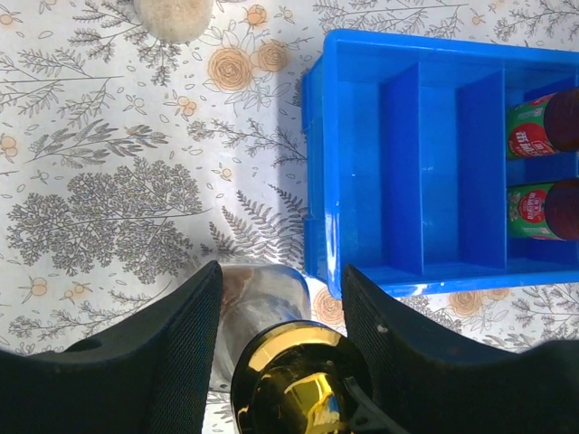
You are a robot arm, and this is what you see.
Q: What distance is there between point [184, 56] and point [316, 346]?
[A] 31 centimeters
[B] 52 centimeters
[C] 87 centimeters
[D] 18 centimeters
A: A
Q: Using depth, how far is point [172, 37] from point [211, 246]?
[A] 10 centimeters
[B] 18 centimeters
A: B
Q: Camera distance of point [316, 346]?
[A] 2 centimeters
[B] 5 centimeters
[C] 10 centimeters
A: C
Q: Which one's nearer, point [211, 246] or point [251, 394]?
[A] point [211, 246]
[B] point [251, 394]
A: B
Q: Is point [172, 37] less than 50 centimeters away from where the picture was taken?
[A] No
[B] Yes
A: B
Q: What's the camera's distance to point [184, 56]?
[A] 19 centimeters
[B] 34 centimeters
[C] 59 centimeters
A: B
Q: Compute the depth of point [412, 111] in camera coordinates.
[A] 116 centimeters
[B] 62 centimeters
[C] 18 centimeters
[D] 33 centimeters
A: D
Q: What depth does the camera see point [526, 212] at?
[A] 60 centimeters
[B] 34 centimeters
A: B
